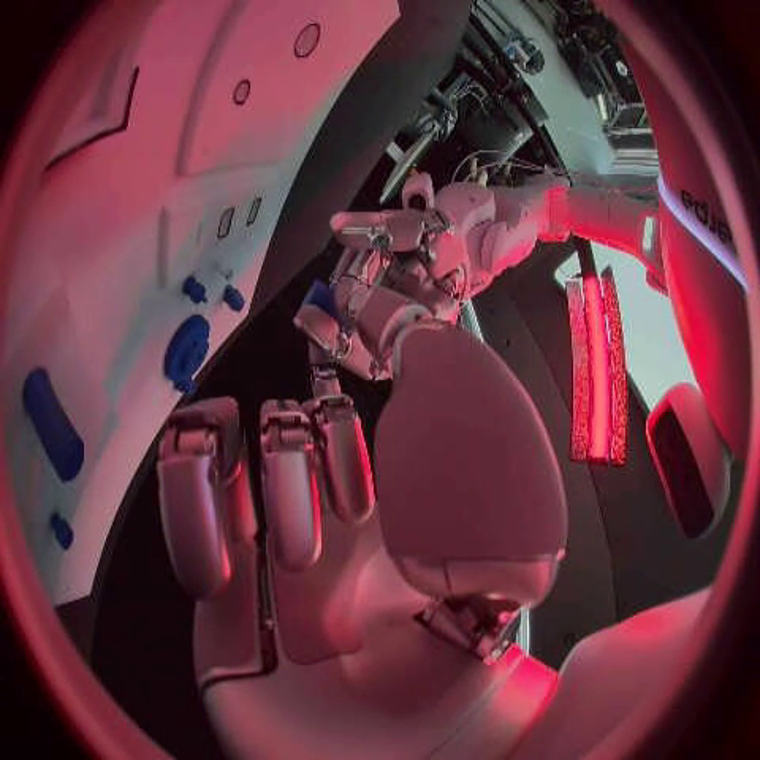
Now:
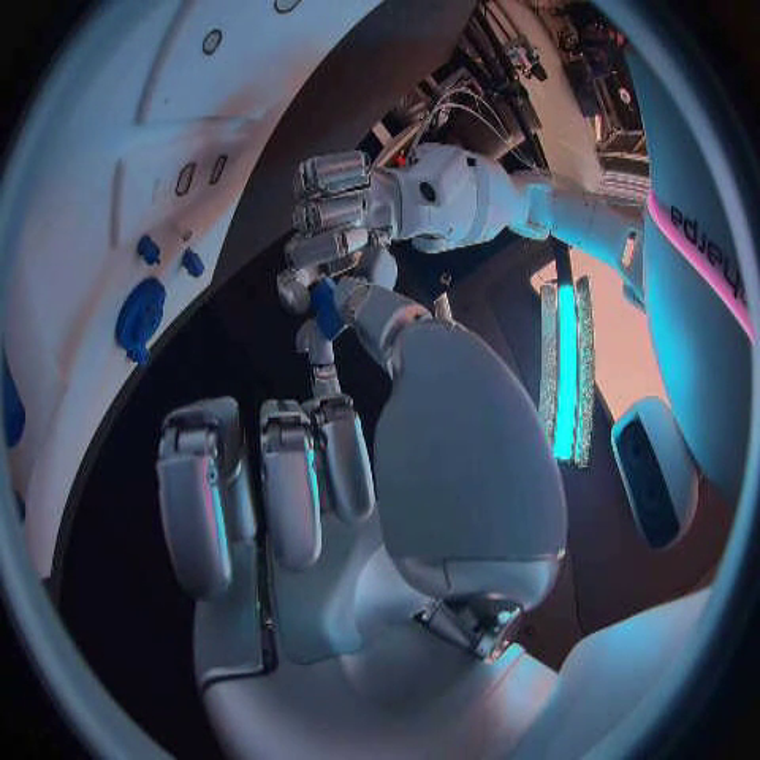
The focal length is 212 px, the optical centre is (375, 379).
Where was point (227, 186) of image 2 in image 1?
[261, 224]
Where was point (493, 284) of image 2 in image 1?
[517, 284]
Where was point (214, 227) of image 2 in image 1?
[251, 263]
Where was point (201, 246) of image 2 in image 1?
[241, 281]
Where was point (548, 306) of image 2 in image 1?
[575, 301]
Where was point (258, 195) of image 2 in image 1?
[289, 229]
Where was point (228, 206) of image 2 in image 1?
[263, 242]
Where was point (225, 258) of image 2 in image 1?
[262, 289]
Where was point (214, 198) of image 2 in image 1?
[251, 237]
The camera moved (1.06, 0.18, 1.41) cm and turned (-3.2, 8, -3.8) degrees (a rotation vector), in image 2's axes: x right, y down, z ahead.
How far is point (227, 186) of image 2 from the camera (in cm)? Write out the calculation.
Match in image 1: (261, 224)
Lens distortion: too large to triangulate
Depth ≈ 14.6 cm
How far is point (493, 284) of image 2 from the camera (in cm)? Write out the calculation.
Match in image 1: (517, 284)
Lens distortion: too large to triangulate
Depth ≈ 200.2 cm
